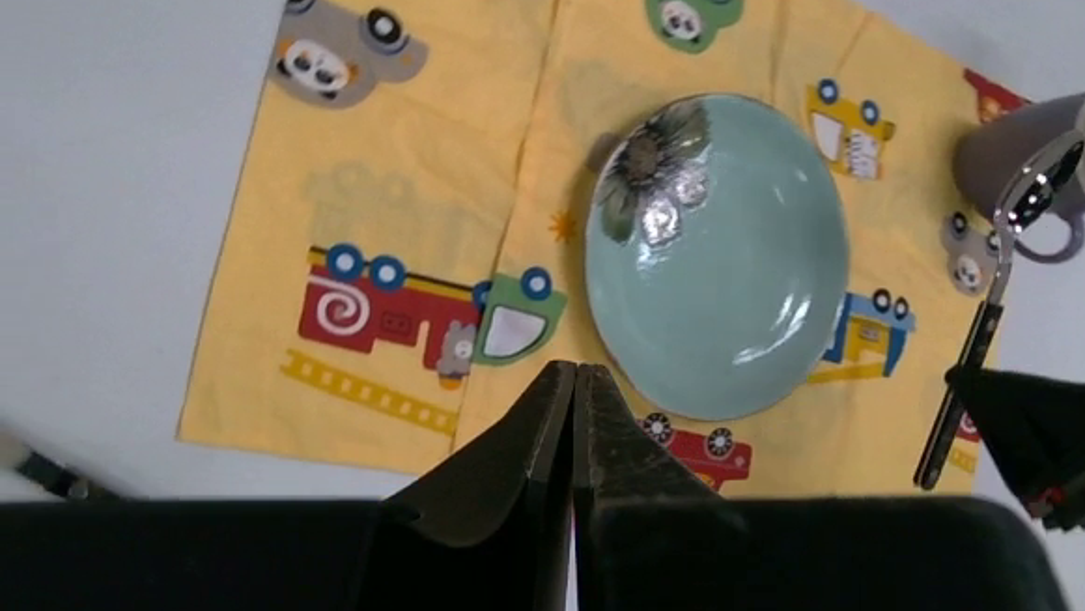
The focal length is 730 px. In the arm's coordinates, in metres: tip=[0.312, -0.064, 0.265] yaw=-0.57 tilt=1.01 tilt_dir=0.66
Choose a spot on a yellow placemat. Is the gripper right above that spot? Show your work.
Yellow placemat: pixel (467, 42)
Spot straight below the gripper: (366, 343)
Offset right in the image ≈ 0.050 m
Offset up in the image ≈ 0.159 m
Image right, in the arm's axes = (cos(yaw), sin(yaw)) = (cos(-0.57), sin(-0.57)) = (0.842, -0.540)
Image up, in the arm's axes = (-sin(yaw), cos(yaw)) = (0.540, 0.842)
Move = offset right * image right + offset up * image up = 0.050 * (0.842, -0.540) + 0.159 * (0.540, 0.842) = (0.128, 0.107) m
Target = tip + move = (0.312, -0.064) + (0.128, 0.107) = (0.440, 0.043) m
Length of the move = sqrt(0.128^2 + 0.107^2) = 0.167 m
Lined up (within 0.02 m)? 0.167 >= 0.02, so no
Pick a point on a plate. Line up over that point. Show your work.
Plate: pixel (716, 228)
Spot straight below the gripper: (366, 343)
Offset right in the image ≈ 0.209 m
Offset up in the image ≈ 0.067 m
Image right, in the arm's axes = (cos(yaw), sin(yaw)) = (cos(-0.57), sin(-0.57)) = (0.842, -0.540)
Image up, in the arm's axes = (-sin(yaw), cos(yaw)) = (0.540, 0.842)
Move = offset right * image right + offset up * image up = 0.209 * (0.842, -0.540) + 0.067 * (0.540, 0.842) = (0.212, -0.056) m
Target = tip + move = (0.312, -0.064) + (0.212, -0.056) = (0.524, -0.120) m
Length of the move = sqrt(0.212^2 + (-0.056)^2) = 0.219 m
Lined up before the move (within 0.02 m)? 0.219 >= 0.02, so no
